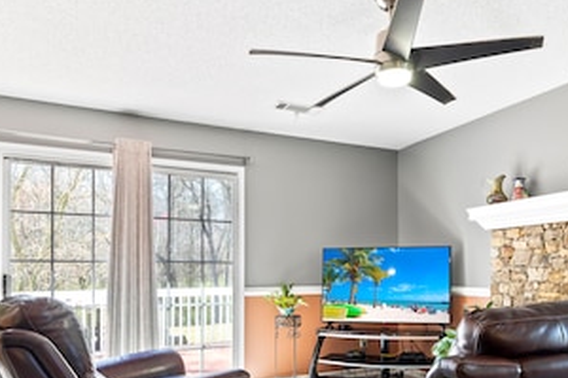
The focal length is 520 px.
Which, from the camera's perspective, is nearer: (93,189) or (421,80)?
(421,80)

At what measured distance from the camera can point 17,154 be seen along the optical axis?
454 cm

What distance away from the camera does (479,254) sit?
14.6 ft

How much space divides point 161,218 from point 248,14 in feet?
7.85

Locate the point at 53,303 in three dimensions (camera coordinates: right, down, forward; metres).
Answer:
(-1.08, 0.57, 2.64)

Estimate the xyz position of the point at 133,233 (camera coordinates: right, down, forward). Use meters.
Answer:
(-1.20, 0.40, 4.55)

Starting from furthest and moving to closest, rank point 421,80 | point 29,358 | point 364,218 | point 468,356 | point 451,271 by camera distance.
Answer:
point 364,218 > point 451,271 > point 421,80 > point 29,358 > point 468,356

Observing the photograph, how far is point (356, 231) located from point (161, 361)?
9.12ft

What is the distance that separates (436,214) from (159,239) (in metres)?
2.62

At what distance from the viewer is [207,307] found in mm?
4903

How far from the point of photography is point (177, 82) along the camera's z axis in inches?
159

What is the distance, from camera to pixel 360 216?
18.0 ft

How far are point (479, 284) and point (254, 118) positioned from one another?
2.49m

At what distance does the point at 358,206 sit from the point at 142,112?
7.31 ft

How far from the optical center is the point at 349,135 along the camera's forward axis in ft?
17.2

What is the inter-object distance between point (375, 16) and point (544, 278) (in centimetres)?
221

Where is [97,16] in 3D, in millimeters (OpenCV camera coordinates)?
(-948, -881, 3150)

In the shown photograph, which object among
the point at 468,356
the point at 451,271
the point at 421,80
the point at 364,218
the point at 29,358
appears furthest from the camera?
the point at 364,218

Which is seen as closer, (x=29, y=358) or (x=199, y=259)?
(x=29, y=358)

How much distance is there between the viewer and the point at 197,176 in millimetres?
5037

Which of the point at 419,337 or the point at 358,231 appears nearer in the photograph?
the point at 419,337

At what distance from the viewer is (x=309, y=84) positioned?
395 centimetres

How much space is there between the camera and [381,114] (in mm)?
4564
